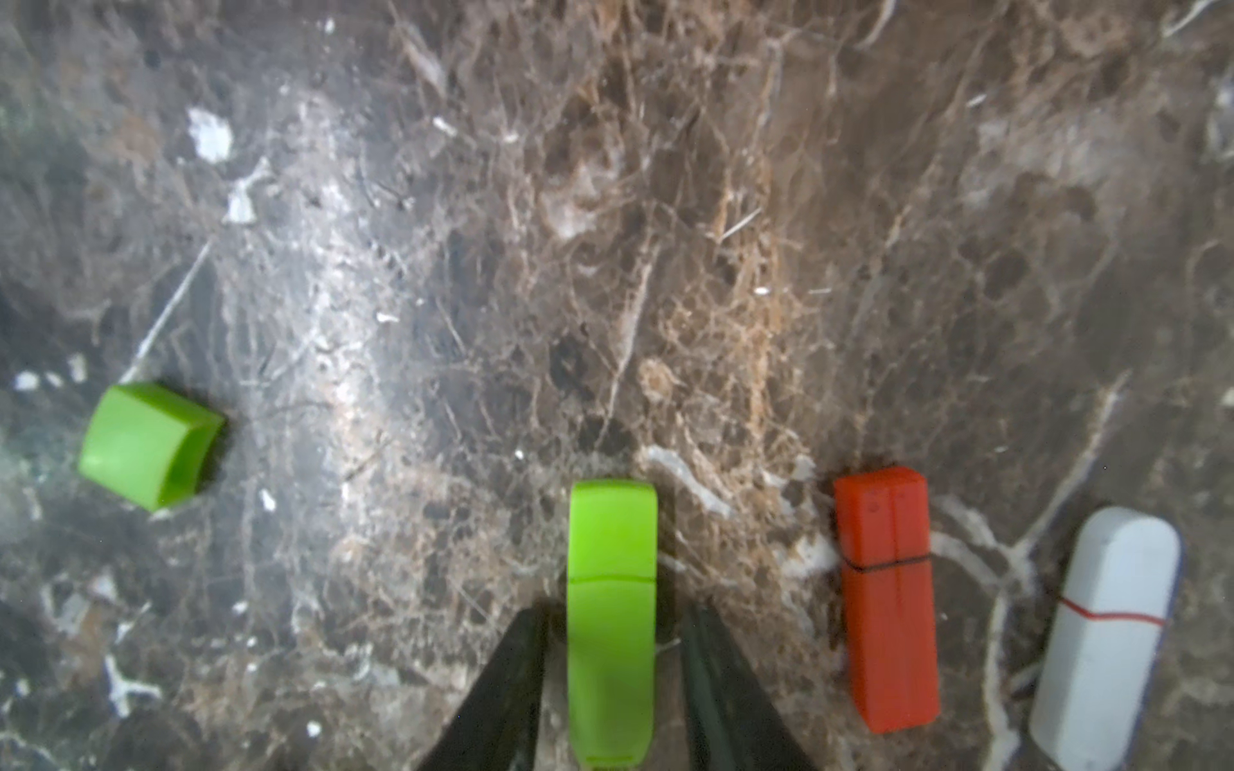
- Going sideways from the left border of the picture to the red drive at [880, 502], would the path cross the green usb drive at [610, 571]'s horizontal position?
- Yes
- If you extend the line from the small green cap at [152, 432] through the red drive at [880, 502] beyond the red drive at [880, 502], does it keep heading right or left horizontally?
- Right
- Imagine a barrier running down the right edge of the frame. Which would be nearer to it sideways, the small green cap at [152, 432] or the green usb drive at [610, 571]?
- The green usb drive
